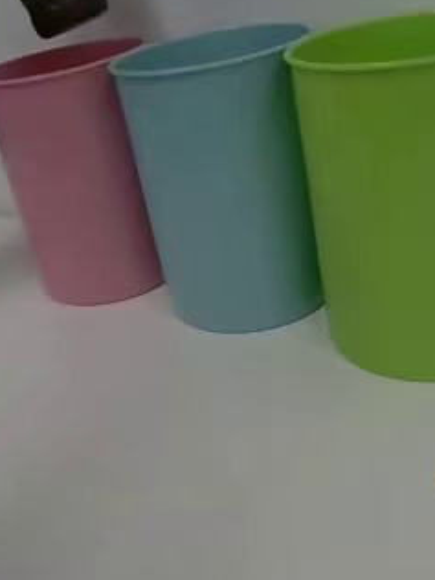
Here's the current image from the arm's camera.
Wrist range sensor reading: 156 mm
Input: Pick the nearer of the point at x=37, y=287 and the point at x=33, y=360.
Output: Going with the point at x=33, y=360.
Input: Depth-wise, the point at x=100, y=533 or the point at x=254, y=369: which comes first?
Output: Closer: the point at x=100, y=533
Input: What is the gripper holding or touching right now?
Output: Nothing that can be seen
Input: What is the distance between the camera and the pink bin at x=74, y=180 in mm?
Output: It's about 577 mm away.
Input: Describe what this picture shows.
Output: Three plastic bins, one pink, one light blue and one green, stand in a row on a white surface, with a dark object partly in view at the top left.
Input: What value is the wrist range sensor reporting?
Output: The wrist range sensor reads 156 mm.
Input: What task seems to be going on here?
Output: It isn't clear, but it may involve putting things into containers.
